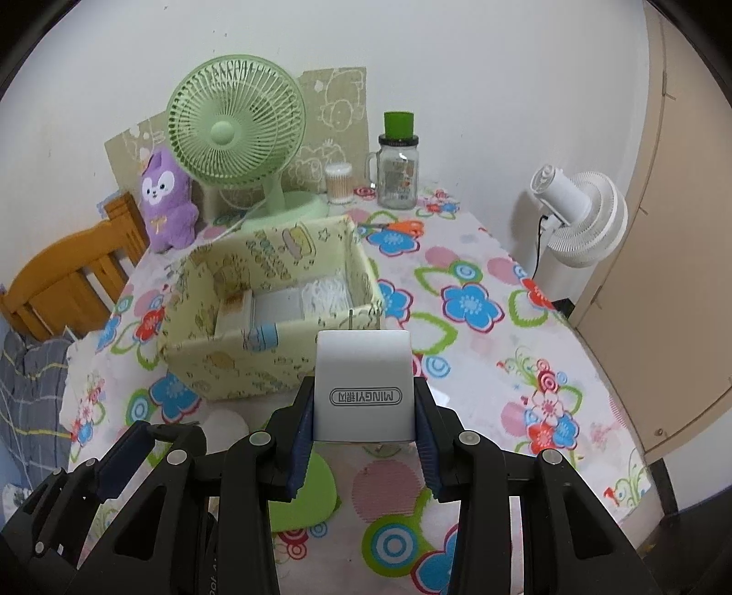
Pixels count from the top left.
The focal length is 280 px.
How wide must the gripper open to fit around the white charger?
3.7 centimetres
Tell which is farther away: the white charger or the floral tablecloth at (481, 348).
the floral tablecloth
